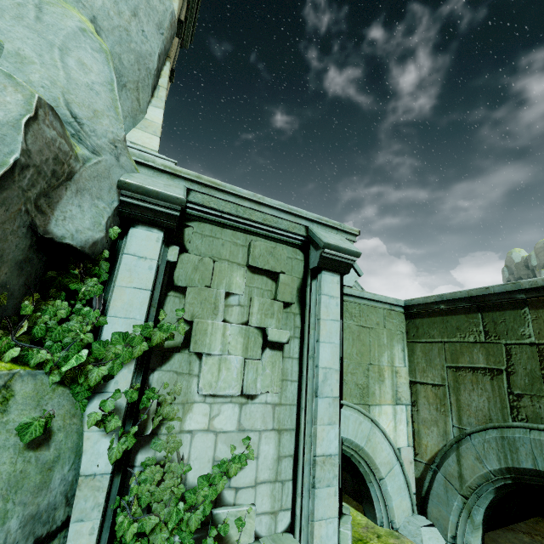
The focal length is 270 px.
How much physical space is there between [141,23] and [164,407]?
6784 millimetres

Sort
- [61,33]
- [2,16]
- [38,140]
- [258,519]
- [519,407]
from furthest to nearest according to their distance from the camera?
[519,407]
[258,519]
[61,33]
[2,16]
[38,140]

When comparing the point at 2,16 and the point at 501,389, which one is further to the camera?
the point at 501,389

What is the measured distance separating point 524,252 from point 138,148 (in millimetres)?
60201

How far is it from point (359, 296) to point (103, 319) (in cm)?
526

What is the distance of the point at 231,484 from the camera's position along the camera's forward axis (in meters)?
4.25

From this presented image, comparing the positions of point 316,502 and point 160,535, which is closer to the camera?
point 160,535

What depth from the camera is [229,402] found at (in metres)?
4.52

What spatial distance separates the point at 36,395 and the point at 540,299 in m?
7.56

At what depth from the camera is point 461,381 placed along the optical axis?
5707mm

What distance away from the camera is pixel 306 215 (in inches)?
226

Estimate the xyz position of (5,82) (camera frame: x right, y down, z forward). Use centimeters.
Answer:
(-236, -168, 241)

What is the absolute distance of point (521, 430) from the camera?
15.2 ft

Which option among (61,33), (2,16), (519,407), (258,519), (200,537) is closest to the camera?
(2,16)

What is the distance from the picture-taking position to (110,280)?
393 centimetres

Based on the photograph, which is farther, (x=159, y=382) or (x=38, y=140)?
(x=159, y=382)

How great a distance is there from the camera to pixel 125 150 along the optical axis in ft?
13.4

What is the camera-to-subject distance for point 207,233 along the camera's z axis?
16.5ft

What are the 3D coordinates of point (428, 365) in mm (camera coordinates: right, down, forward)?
(3685, 2187, 6391)

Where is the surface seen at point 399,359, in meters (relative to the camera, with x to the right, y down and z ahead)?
(3.17, 2.19, 6.79)

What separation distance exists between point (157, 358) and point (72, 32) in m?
4.70

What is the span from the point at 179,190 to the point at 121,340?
93.1 inches

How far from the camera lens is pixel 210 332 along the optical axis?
4.53 m
